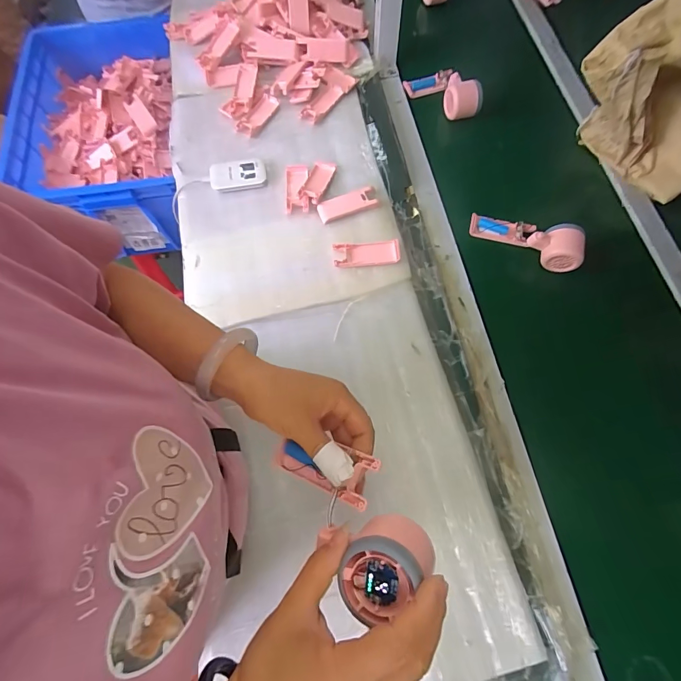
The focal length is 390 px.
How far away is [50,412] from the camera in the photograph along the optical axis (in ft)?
0.654

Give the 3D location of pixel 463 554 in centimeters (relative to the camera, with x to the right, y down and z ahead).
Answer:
(14.8, 25.6, 46.8)

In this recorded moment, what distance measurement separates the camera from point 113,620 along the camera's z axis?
209 mm

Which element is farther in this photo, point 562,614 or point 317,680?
point 562,614

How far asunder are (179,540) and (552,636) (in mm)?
432

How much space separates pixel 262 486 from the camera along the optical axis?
51.9 cm

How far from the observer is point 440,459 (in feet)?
1.709

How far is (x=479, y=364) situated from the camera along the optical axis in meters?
0.551

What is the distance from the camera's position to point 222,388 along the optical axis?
333 millimetres

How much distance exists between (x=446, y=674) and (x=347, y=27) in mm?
1066

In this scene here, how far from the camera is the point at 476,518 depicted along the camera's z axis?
487 millimetres

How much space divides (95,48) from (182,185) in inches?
24.93

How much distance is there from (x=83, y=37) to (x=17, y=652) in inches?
50.31

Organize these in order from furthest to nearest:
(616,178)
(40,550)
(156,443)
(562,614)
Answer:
(616,178), (562,614), (156,443), (40,550)

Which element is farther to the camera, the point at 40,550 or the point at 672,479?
the point at 672,479

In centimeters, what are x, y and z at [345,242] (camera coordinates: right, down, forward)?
(0.8, -15.7, 62.7)

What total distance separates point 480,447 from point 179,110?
804 mm

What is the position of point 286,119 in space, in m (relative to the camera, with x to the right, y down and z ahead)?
(-0.103, -0.421, 0.743)

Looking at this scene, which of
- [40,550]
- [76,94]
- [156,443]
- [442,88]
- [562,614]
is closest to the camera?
[40,550]

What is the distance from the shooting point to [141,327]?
0.333 meters

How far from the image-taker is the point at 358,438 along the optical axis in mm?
324

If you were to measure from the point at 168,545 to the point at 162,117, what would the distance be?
0.932 metres
